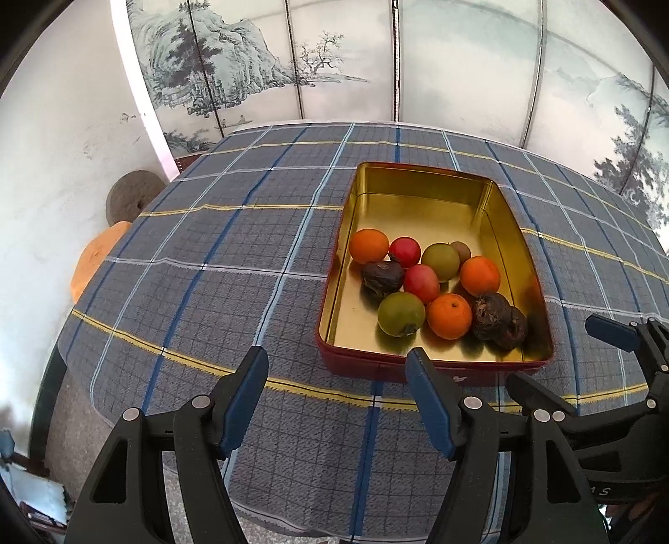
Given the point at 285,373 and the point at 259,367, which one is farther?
the point at 285,373

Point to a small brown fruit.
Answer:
(460, 251)

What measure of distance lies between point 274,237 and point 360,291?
0.12m

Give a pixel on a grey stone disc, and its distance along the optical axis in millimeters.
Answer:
(125, 201), 1045 millimeters

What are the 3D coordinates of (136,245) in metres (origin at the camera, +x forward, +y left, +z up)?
(0.312, 0.313, 0.058)

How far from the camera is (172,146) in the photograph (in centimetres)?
123.9

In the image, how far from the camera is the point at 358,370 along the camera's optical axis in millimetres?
169

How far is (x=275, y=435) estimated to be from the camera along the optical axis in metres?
0.16

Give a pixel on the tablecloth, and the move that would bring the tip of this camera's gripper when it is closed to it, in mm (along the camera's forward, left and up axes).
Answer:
[209, 271], offset (133, 141, 48)

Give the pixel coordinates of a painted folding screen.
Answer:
[293, 62]

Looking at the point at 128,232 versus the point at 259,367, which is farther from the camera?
the point at 128,232

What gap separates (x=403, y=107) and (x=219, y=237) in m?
0.80

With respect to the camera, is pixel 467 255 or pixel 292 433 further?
pixel 467 255

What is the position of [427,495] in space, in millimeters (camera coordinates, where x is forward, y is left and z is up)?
(125, -64, -148)

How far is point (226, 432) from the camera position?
0.203 feet

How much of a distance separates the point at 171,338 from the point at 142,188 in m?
1.48

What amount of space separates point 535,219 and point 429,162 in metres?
0.20

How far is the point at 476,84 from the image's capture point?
55.9 centimetres

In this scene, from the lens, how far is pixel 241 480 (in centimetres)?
13.9

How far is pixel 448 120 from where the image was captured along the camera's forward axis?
705mm

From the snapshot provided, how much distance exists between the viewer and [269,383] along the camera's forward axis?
18.6cm
